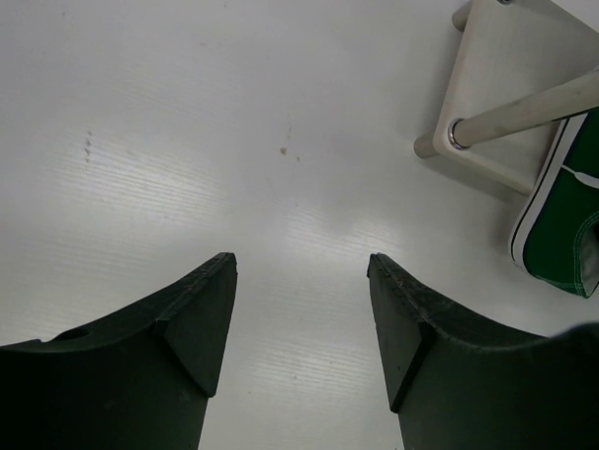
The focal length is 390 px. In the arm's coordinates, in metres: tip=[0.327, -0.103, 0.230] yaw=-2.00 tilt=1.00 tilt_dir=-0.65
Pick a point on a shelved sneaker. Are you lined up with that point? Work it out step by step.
Shelved sneaker: at (583, 185)
Going straight down, the gripper lands at: (234, 253)
Error right in the picture ~ 0.311 m
Error up in the picture ~ 0.061 m
Picture right, in the arm's axes = (cos(yaw), sin(yaw)) = (cos(-2.00), sin(-2.00)) = (-0.416, -0.909)
Picture up, in the arm's axes = (-sin(yaw), cos(yaw)) = (0.909, -0.416)
Move = error right * picture right + error up * picture up = 0.311 * (-0.416, -0.909) + 0.061 * (0.909, -0.416) = (-0.074, -0.308) m
New position = tip + move = (0.327, -0.103) + (-0.074, -0.308) = (0.253, -0.411) m
Distance to move = sqrt((-0.074)**2 + (-0.308)**2) = 0.317 m
Lined up (within 0.02 m)? 0.317 >= 0.02, so no
